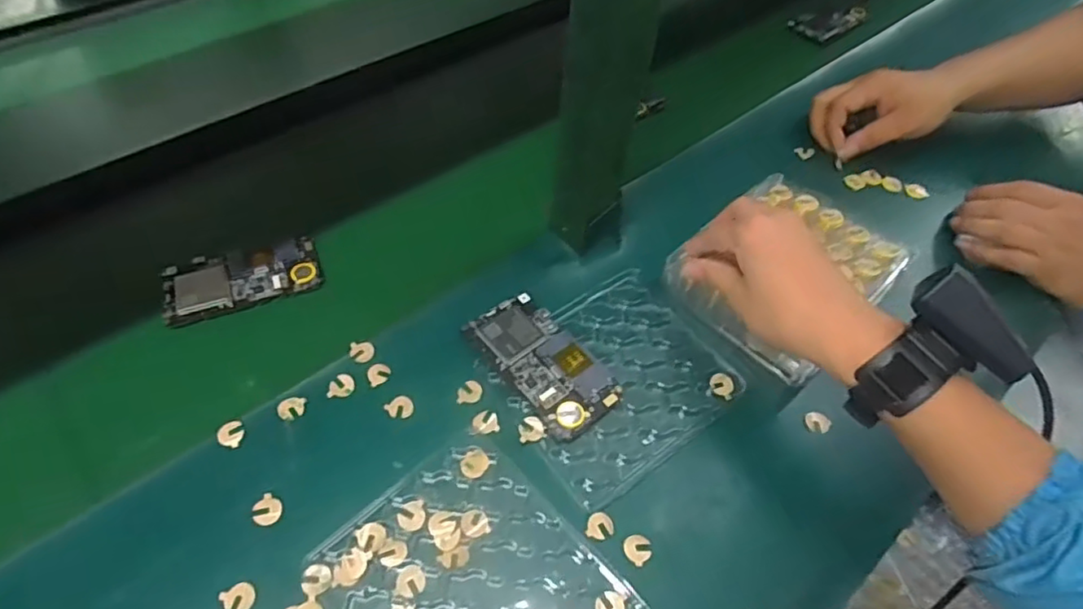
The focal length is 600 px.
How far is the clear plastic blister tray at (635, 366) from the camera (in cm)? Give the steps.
Opposite edges: (544, 460), (695, 338)
Real size ≈ 15.2 cm
Apparent size = √((695 - 544)² + (460 - 338)²) = 194 px
Distance = focal length × real size / apparent size = 600 × 15.2 / 194 = 47.0 cm
